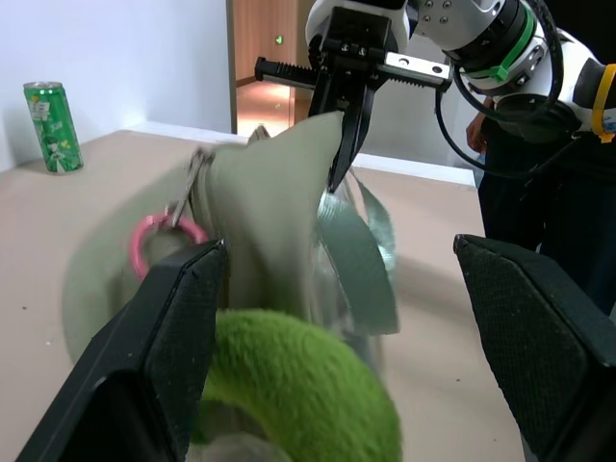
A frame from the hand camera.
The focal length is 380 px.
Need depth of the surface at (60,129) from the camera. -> Roughly 59.0 cm.
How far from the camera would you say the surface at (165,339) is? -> Roughly 6.3 cm.
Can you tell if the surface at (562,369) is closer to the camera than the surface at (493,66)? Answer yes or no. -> Yes.
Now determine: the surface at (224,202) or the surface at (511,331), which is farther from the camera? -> The surface at (224,202).
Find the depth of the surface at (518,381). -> Roughly 7.3 cm.
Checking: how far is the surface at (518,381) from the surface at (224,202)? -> Roughly 8.8 cm.
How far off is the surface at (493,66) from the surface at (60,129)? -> Roughly 61.6 cm.
